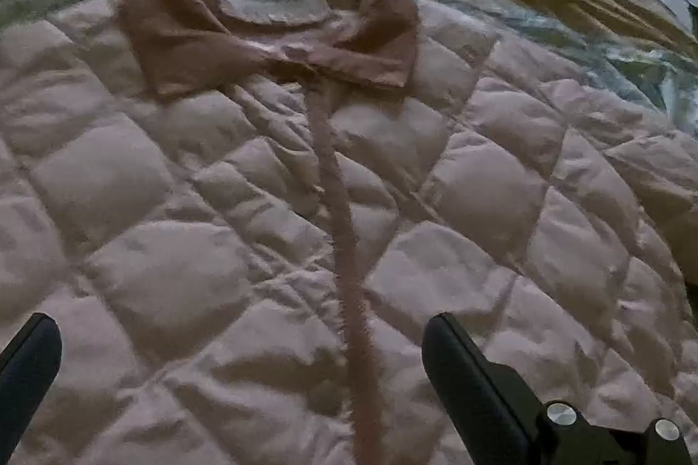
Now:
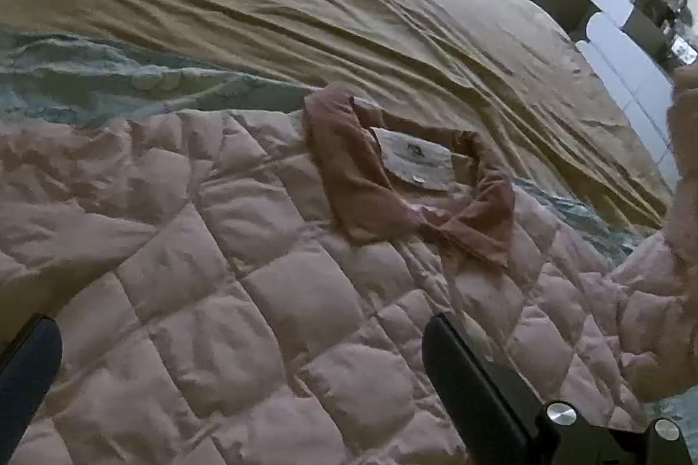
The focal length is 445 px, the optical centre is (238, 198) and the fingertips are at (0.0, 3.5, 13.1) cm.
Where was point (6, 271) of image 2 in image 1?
out of view
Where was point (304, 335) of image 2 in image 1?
[83, 220]
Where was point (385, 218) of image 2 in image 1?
[209, 64]
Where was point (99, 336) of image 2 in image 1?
out of view
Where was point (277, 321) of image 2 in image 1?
[58, 210]
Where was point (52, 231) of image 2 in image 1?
out of view
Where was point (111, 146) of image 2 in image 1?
out of view
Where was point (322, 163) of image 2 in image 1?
[131, 29]
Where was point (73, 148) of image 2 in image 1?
out of view
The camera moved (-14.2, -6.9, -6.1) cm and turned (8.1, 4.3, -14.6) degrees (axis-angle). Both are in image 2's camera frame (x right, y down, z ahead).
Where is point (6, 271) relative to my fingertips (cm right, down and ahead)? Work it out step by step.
Same point in image 1: out of view, so can't triangulate
Estimated depth ~ 24.0 cm
Right of the camera ~ -14.0 cm
Down from the camera ~ 4.4 cm
From the fingertips = (right, down, depth) - fingertips = (-14.0, 4.4, 24.0) - (0.0, 3.5, 13.1) = (-14.0, 0.9, 10.9) cm
Would the fingertips close on that exact spot? no
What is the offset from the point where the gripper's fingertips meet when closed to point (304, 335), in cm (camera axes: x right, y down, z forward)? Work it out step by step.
Same point in image 1: (83, 220)
Lens distortion: small
Corrected for the turn = (83, 220) rotated by (-8.1, -4.3, 14.6) degrees = (34, 239)
Parallax in x = 34 - 304 = -270 px
Pixels from centre = 34 - 238 = -204 px
Depth = (focal length * move right - pixels from centre * move ahead) / parallax = (445 * (-14.2) - (-204) * (-6.1)) / (-270) = (-6319 - 1244.4) / (-270) = -7563.4 / (-270) = 28.0 cm
Right of the camera ~ 4.3 cm
Down from the camera ~ 9.0 cm
From the fingertips = (right, down, depth) - fingertips = (4.3, 9.0, 28.0) - (0.0, 3.5, 13.1) = (4.3, 5.5, 14.9) cm
Would the fingertips close on that exact spot? no
